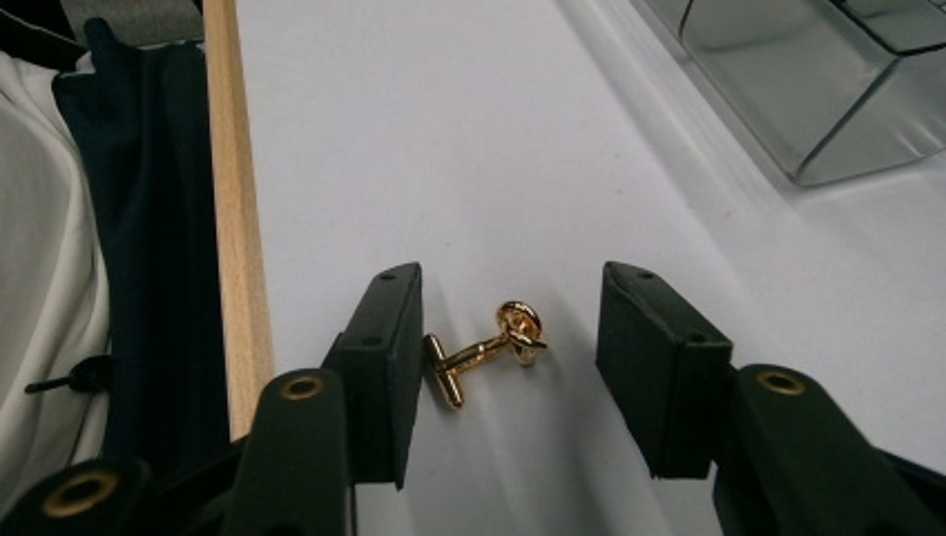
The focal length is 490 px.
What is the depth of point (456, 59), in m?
0.162
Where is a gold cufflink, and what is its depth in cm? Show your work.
Pixel: (516, 318)
Edges: (435, 375), (540, 331)
Size in the image = √((540 - 435)² + (375 - 331)²) = 114 px
Actual size ≈ 2.5 cm
Distance = focal length × actual size / size in the image = 490 × 2.5 / 114 = 10.7 cm
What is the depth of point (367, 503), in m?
0.094
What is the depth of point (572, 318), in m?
0.115
